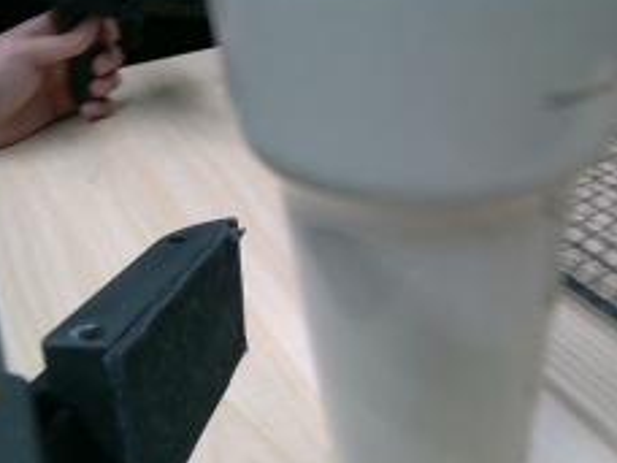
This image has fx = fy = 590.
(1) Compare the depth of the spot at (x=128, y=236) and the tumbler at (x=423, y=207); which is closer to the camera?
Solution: tumbler at (x=423, y=207)
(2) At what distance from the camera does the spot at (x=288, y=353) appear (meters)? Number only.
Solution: 0.280
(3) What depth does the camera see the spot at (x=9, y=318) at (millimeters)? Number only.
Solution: 323
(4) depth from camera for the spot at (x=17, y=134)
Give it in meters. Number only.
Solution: 0.487
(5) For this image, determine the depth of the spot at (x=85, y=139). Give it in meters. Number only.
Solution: 0.488
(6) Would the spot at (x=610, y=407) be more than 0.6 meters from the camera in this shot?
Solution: No.
